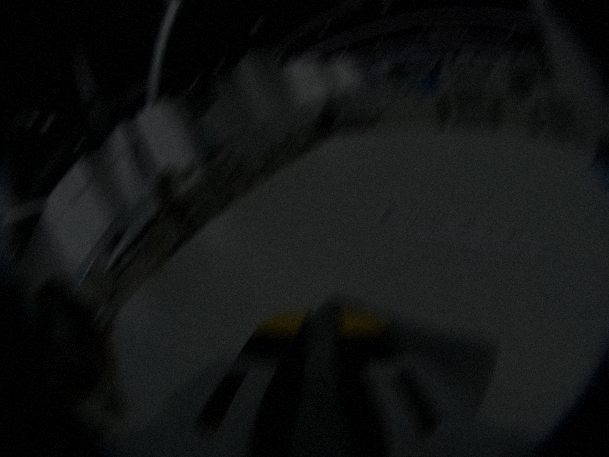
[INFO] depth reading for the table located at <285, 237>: 0.36 metres
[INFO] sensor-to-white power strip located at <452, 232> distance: 0.23 metres
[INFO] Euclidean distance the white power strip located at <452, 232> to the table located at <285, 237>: 0.28 metres
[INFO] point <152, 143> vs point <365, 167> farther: point <152, 143>
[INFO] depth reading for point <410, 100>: 1.84 metres
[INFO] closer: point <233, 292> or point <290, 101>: point <233, 292>
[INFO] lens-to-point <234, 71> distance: 3.59 metres
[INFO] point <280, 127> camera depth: 3.40 metres
